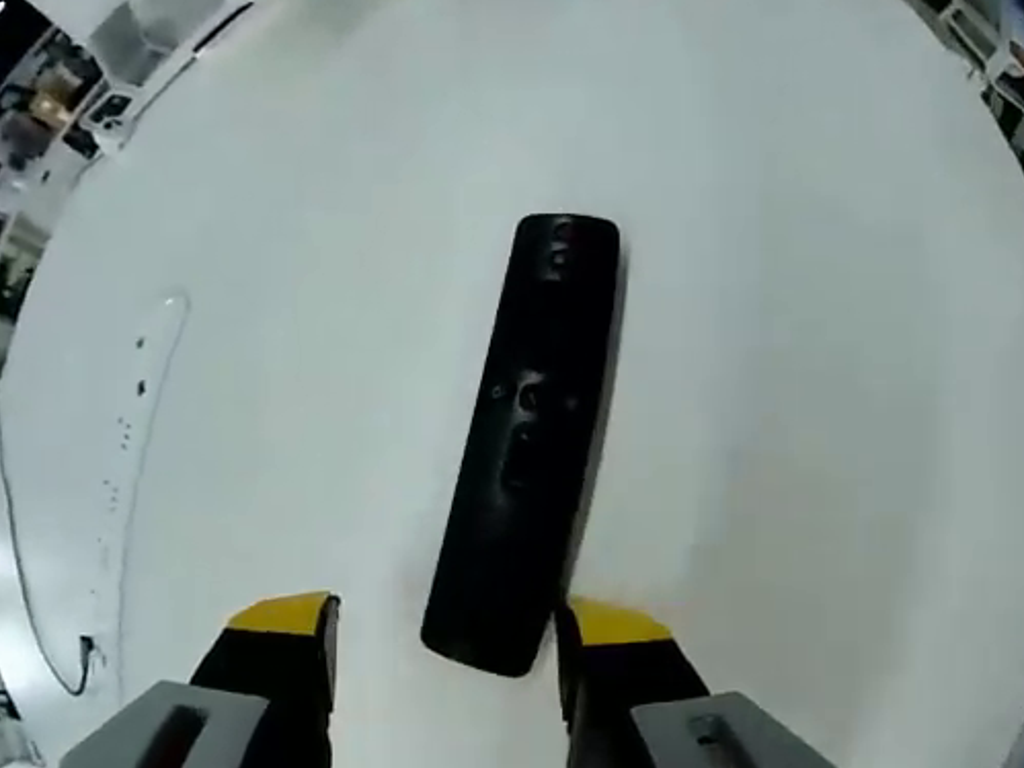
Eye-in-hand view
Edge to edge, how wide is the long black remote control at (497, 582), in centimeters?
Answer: 3.7 centimeters
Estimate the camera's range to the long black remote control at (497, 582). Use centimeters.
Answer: 11.9 centimeters
